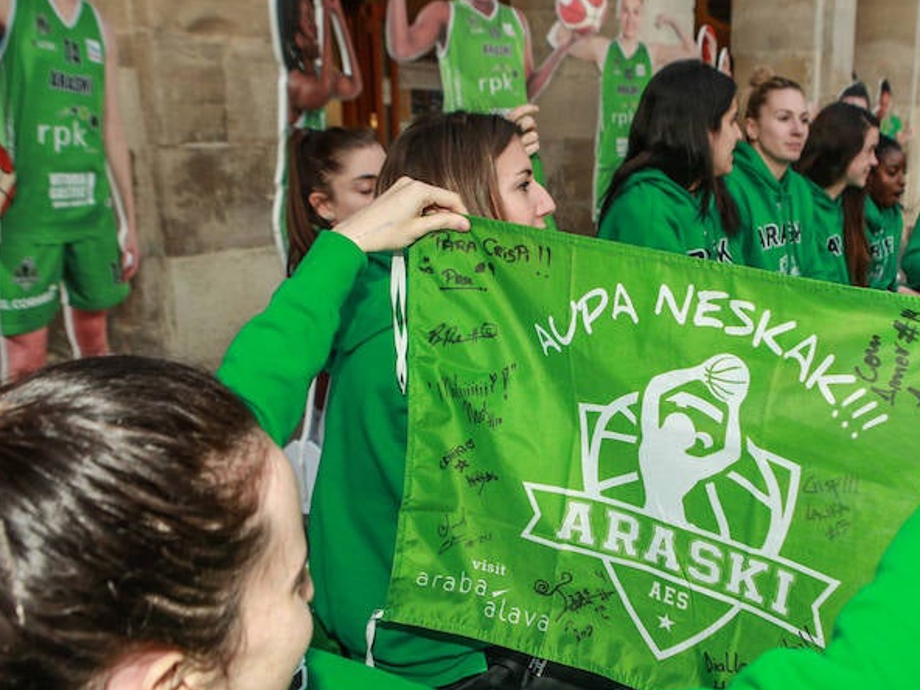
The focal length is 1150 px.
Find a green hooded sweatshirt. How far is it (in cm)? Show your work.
Position in the image: (350, 449)
Endpoints: (319, 235), (400, 673)
Apparent span = sqrt((400 - 319)^2 + (673 - 235)^2) = 445 px
Real span: about 62.4 cm
Depth = focal length * real span / apparent span = 1150 * 62.4 / 445 = 161.3 cm
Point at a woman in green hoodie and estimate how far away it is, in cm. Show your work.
Position in the image: (771, 174)
Endpoints: (770, 269), (773, 73)
Apparent span = sqrt((773 - 770)^2 + (269 - 73)^2) = 196 px
Real span: about 53.0 cm
Depth = focal length * real span / apparent span = 1150 * 53.0 / 196 = 311.0 cm
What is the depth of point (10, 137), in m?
2.384
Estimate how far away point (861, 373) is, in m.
1.402
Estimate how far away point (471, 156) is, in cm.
175.8
